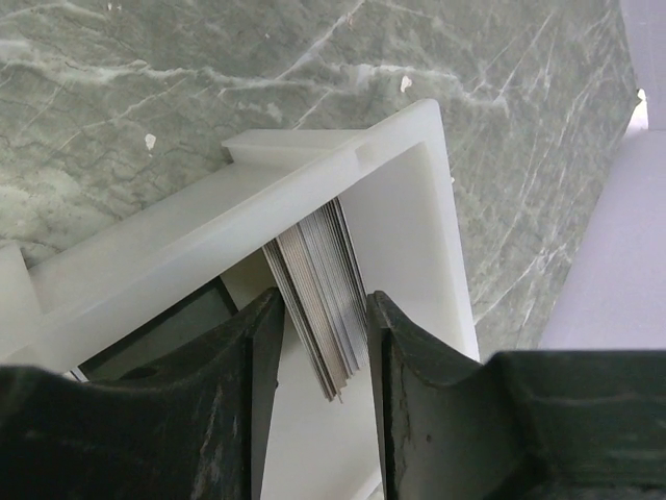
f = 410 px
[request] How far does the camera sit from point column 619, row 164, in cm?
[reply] From the viewpoint of this photo, point column 619, row 164 is 49.4 cm away.
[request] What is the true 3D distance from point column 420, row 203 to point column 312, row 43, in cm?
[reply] Point column 420, row 203 and point column 312, row 43 sit about 9.5 cm from each other.
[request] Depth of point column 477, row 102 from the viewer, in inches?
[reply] Point column 477, row 102 lies at roughly 10.8 in from the camera.
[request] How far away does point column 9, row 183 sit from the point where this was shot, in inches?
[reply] Relative to the camera, point column 9, row 183 sits at a depth of 4.9 in.
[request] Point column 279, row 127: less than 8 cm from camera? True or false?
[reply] False
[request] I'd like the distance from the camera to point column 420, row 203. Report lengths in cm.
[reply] Seen from the camera, point column 420, row 203 lies at a depth of 14.4 cm.
